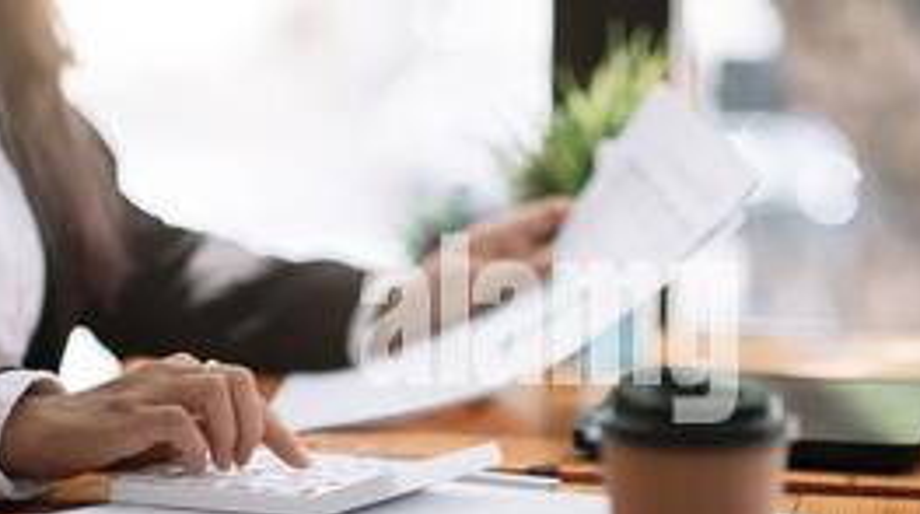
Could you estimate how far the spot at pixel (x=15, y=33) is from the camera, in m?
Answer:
1.986
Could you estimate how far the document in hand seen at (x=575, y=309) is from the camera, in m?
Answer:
1.886
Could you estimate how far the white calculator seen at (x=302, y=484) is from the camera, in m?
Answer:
1.531
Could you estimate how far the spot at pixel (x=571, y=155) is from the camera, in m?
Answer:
2.071
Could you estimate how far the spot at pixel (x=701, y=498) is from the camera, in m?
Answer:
1.279
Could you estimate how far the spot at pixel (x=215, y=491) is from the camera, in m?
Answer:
1.525
